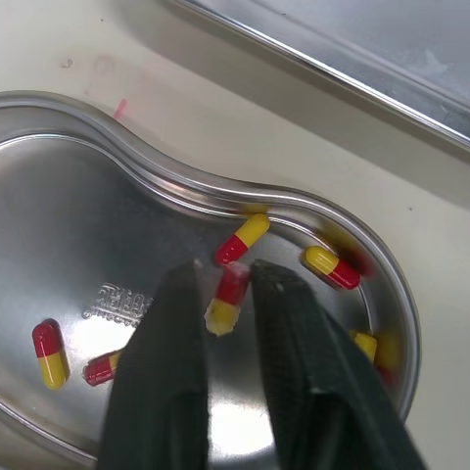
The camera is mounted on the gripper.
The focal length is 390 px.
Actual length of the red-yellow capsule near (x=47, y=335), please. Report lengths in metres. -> 0.023
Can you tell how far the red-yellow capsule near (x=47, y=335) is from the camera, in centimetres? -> 13.5
